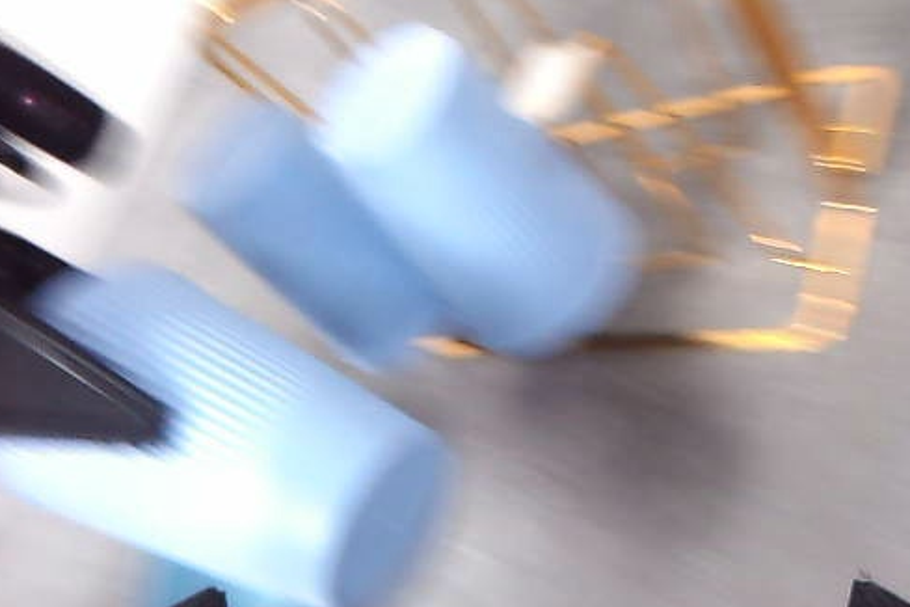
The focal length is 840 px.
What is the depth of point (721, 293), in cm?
34.7
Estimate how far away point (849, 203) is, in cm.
32.6
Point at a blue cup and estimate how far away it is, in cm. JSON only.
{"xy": [289, 485], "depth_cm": 19.0}
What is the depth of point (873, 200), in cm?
32.1
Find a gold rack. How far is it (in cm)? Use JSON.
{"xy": [834, 274], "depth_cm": 31.8}
